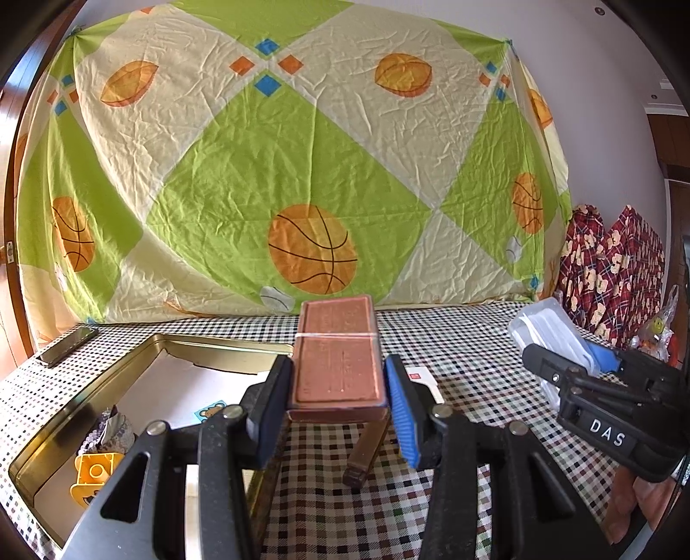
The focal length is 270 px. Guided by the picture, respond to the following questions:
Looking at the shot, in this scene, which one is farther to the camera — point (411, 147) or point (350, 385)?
point (411, 147)

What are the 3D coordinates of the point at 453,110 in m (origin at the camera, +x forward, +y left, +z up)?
(0.419, -0.248, 0.391)

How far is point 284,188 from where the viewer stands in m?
0.401

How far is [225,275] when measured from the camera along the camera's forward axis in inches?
17.11

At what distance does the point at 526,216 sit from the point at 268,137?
1.987 ft

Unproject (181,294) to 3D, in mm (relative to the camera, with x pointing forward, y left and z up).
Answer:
(432, 291, 1)

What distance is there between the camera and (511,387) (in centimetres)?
26.4

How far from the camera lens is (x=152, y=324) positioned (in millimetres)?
429

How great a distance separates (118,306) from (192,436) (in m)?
0.501

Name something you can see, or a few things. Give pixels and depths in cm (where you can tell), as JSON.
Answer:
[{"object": "crumpled wrapper", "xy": [108, 430]}, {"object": "bear sticker", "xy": [211, 411]}, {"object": "yellow toy", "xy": [92, 471]}, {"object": "plastic box", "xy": [543, 327], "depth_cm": 14.8}, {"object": "dark flat bar", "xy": [67, 344]}, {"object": "reddish-brown flat box", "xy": [339, 353], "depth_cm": 12.0}]

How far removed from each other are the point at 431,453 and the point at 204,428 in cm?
6.6

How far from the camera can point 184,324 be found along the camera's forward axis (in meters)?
0.436

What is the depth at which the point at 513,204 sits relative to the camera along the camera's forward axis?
0.503 metres

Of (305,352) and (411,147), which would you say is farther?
(411,147)

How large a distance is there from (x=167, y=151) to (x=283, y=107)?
215 mm

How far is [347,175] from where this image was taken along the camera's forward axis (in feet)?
1.370

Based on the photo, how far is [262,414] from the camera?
0.244 ft
